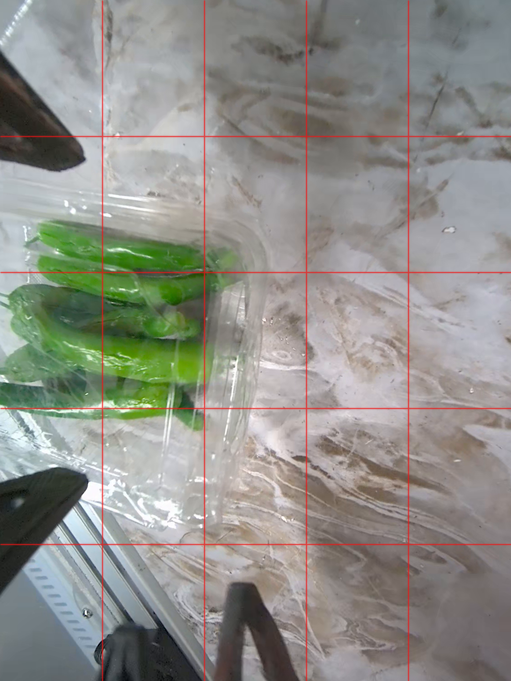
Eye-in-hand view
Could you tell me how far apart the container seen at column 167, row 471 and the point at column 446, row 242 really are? 20.7 centimeters
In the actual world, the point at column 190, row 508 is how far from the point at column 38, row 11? 29.6 centimeters
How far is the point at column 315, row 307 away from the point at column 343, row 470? 9.8 centimeters
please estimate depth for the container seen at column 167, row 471 21.7 centimeters
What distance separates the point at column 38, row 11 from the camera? 13.4 centimeters
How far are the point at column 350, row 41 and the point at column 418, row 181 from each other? 6.0 centimeters
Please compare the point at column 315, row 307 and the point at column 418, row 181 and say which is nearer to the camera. the point at column 418, row 181
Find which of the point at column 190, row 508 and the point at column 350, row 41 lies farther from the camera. the point at column 190, row 508
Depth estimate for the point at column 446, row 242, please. 13.2 centimeters
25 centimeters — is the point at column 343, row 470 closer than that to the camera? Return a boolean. true
